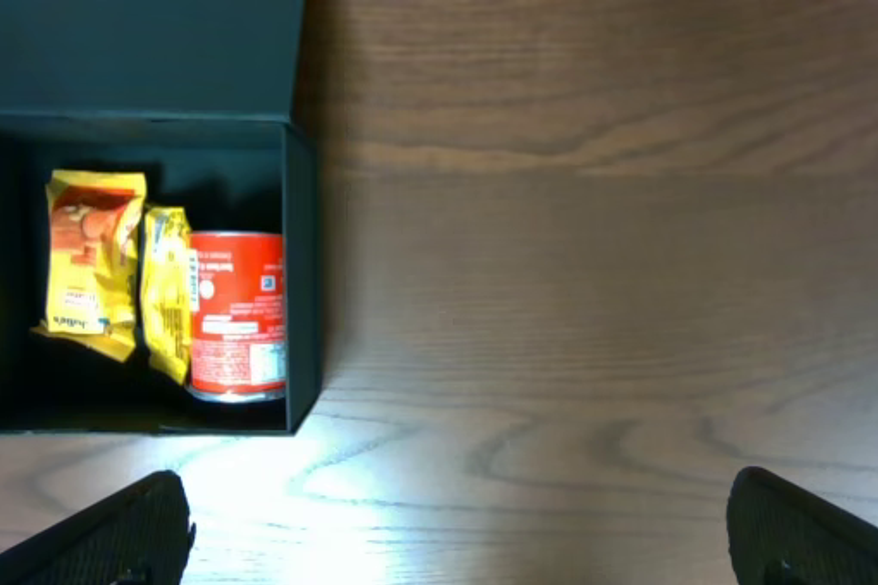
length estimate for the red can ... 4.0 inches
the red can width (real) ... 2.0 inches
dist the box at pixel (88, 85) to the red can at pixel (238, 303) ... 5.5 inches
